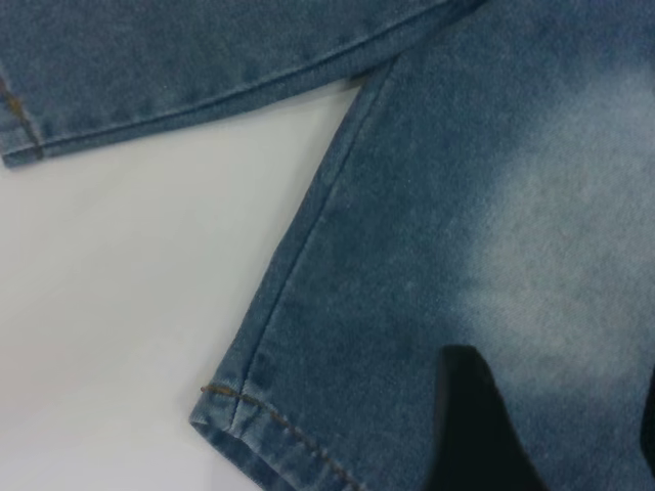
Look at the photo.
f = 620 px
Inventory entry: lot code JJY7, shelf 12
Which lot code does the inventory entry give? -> The lot code is JJY7.
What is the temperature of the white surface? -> I can't tell its temperature from a photo.
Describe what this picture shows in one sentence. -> A blue denim garment with two legs lies on a plain white surface, with dark gripper fingers reaching in at the lower right.
Can you tell if the spot at pixel 295,208 is more than 54 centimeters away from the camera? True or false? -> false
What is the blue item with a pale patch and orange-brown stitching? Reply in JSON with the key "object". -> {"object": "denim pants or shorts"}
In three-dimensional space, how far apart are the faded leg at 430,265 and the spot at pixel 205,459? -> 12.3 centimeters
